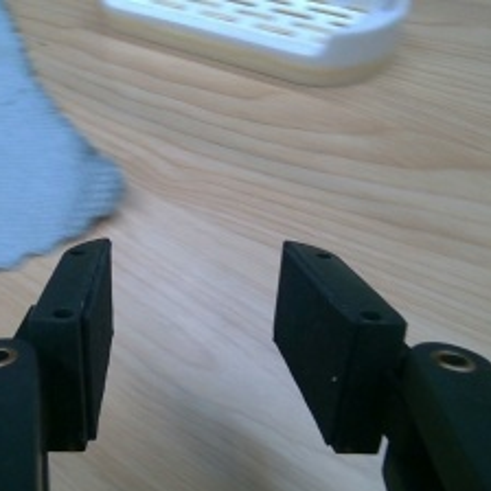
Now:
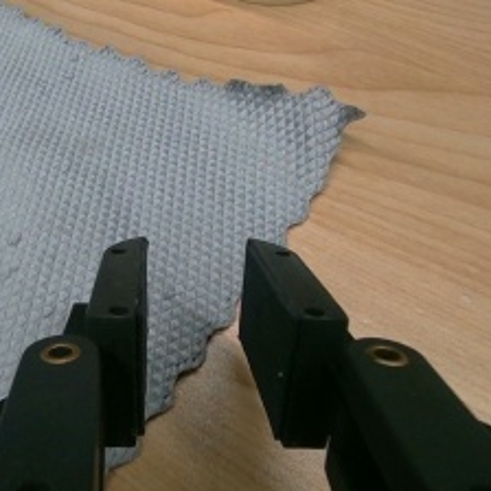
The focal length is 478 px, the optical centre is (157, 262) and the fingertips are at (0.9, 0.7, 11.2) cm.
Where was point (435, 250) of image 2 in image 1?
out of view
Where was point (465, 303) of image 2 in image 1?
out of view
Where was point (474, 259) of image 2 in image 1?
out of view
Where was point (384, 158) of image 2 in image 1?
[441, 236]
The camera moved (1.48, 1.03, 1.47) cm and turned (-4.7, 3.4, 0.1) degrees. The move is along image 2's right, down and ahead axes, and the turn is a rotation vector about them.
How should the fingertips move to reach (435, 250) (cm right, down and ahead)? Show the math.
Match in image 1: out of view, so can't triangulate
Estimated depth ~ 12.9 cm
Right of the camera = (x - centre x) * depth / focal length = (435 - 157) * 12.9 / 478 = 7.5 cm
Down from the camera = (y - centre y) * depth / focal length = (250 - 262) * 12.9 / 478 = -0.3 cm
From the fingertips = (right, down, depth) - fingertips = (7.5, -0.3, 12.9) - (0.9, 0.7, 11.2) = (6.6, -1.0, 1.7) cm
Between the fingers? no
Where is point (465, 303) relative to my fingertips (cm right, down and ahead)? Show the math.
Match in image 1: out of view, so can't triangulate
Estimated depth ~ 12.1 cm
Right of the camera = (x - centre x) * depth / focal length = (465 - 157) * 12.1 / 478 = 7.8 cm
Down from the camera = (y - centre y) * depth / focal length = (303 - 262) * 12.1 / 478 = 1.0 cm
From the fingertips = (right, down, depth) - fingertips = (7.8, 1.0, 12.1) - (0.9, 0.7, 11.2) = (6.9, 0.3, 0.9) cm
Between the fingers? no
